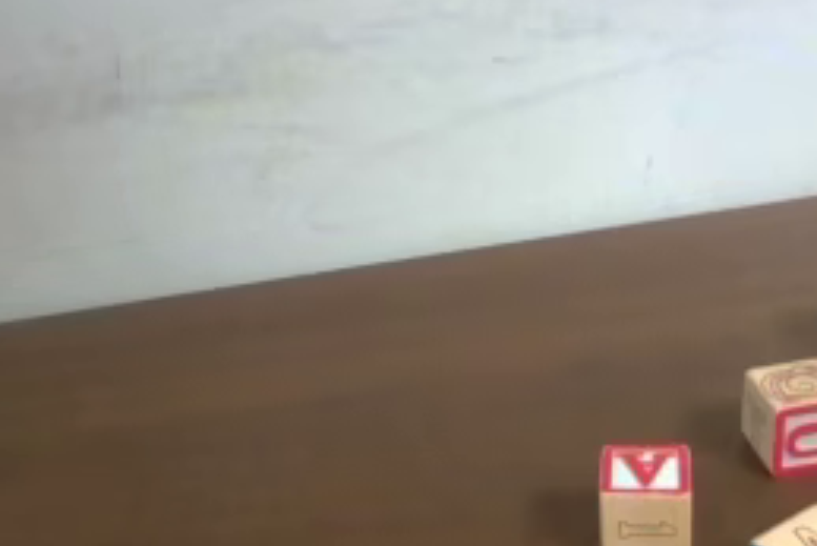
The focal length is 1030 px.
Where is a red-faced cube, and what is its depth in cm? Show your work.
Pixel: (802, 411)
Opposite edges: (799, 361), (799, 474)
Size in pixels = 474 - 361 = 113 px
True size ≈ 4.3 cm
Distance from the camera = focal length * true size / size in pixels = 1030 * 4.3 / 113 = 39.2 cm
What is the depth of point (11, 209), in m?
0.63
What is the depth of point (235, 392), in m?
0.52
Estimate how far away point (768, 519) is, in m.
0.37
